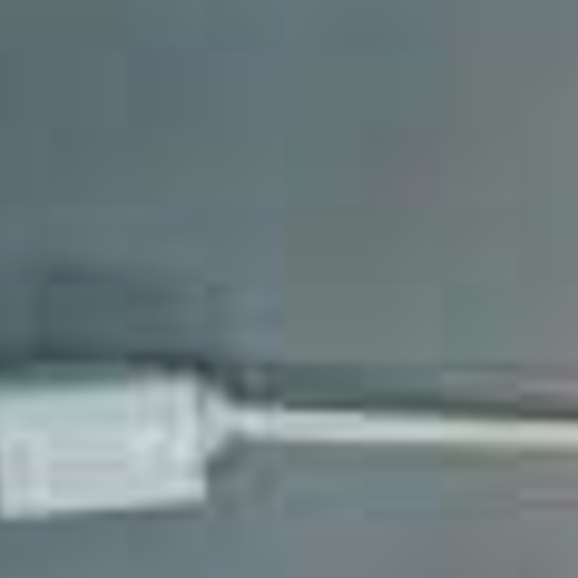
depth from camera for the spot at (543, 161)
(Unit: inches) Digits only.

12.7

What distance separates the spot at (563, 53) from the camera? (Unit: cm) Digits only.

31.6

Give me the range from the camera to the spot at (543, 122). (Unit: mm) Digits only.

321

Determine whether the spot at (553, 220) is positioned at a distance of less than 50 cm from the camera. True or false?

true

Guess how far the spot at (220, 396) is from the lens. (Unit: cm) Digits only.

33.7

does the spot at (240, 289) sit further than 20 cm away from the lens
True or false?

true

